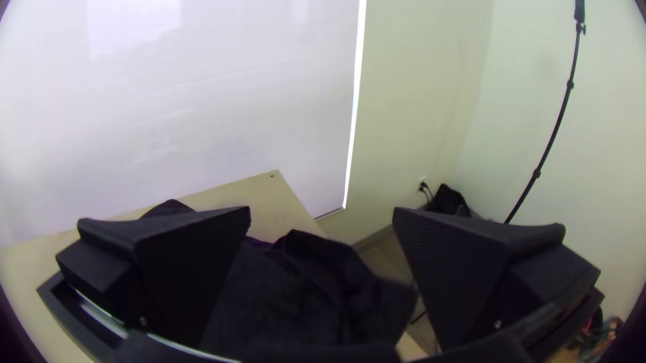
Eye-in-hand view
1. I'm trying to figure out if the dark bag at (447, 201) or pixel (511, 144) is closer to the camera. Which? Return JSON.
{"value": "pixel (511, 144)"}
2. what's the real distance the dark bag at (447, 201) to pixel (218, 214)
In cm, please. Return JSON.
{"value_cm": 165.3}
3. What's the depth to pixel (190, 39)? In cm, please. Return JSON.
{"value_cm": 39.1}
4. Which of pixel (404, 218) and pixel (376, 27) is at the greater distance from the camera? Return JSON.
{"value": "pixel (376, 27)"}
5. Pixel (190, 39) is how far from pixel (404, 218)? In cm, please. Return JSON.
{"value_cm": 51.6}
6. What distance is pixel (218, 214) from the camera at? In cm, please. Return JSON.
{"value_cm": 7.6}
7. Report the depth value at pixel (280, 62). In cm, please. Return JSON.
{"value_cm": 52.7}
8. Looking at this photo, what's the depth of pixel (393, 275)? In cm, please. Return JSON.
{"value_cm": 117.5}
